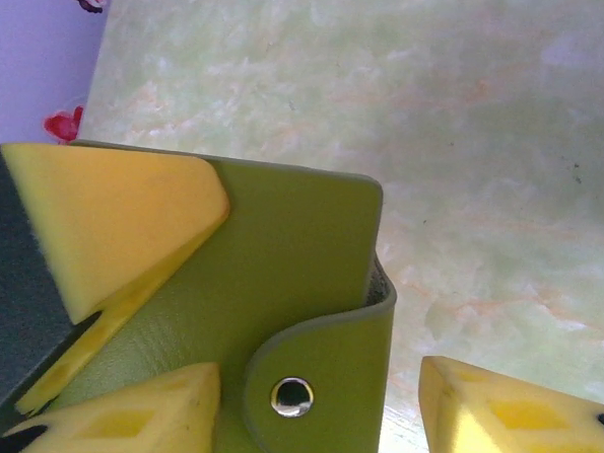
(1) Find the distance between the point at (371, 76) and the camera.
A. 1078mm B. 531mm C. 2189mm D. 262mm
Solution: D. 262mm
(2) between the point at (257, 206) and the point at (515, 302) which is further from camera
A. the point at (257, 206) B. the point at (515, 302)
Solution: B. the point at (515, 302)
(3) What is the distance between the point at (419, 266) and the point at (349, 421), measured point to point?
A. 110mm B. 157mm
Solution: B. 157mm
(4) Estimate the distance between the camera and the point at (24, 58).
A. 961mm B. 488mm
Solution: B. 488mm
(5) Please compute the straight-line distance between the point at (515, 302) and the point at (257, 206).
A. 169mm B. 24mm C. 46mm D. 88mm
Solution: A. 169mm
